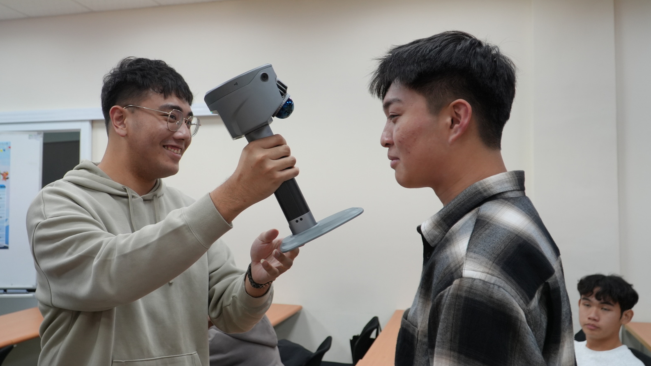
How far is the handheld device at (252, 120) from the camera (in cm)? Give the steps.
Endpoints: (242, 73), (323, 234)
Real size ≈ 32.7 cm
Apparent size = √((323 − 242)² + (234 − 73)²) = 180 px
Focal length ≈ 580 px
Distance from the camera = focal length × real size / apparent size = 580 × 32.7 / 180 = 105.4 cm
